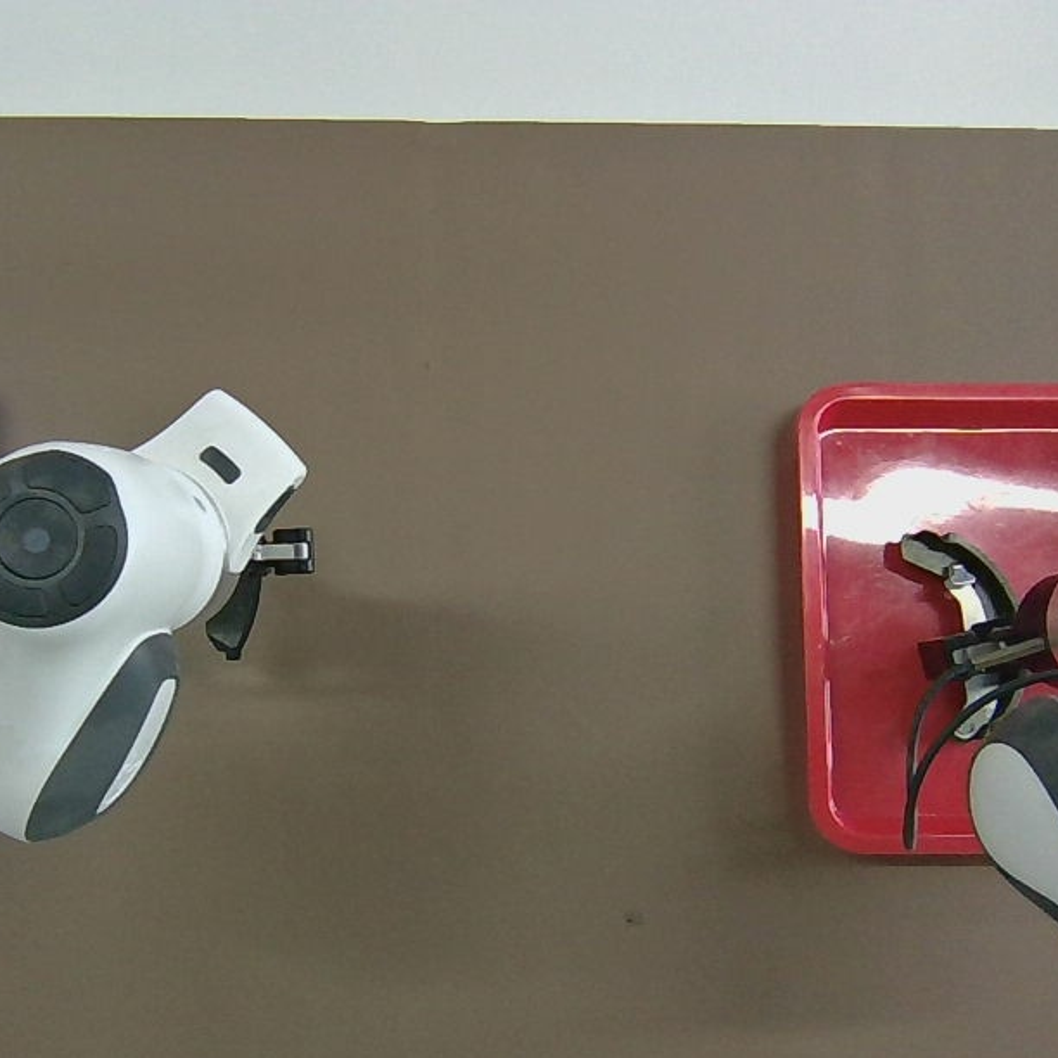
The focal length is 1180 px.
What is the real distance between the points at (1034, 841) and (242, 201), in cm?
68.4
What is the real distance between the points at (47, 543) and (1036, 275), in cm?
77.6
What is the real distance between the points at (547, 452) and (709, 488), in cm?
12.2
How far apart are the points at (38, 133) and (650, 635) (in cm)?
59.3
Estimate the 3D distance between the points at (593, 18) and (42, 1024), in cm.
85.3
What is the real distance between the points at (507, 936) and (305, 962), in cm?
14.4
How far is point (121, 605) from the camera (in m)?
0.472
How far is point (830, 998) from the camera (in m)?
0.828
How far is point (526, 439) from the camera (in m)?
0.877
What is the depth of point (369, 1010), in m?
0.830
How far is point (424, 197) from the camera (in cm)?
89.5
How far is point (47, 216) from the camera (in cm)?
89.1
